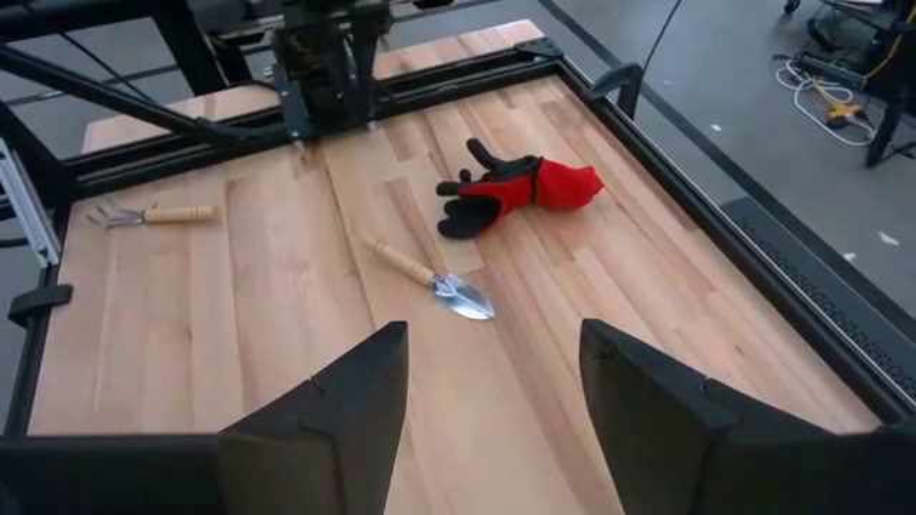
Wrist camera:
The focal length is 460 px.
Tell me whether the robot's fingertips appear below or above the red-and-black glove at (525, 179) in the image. In the image, the robot's fingertips are below the red-and-black glove at (525, 179).
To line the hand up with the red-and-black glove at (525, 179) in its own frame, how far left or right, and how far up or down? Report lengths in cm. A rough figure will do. Move the gripper 7 cm to the right and 4 cm down.
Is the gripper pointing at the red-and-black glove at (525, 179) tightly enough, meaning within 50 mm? Nope.
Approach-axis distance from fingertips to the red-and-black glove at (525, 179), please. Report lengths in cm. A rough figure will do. It's 43 cm.
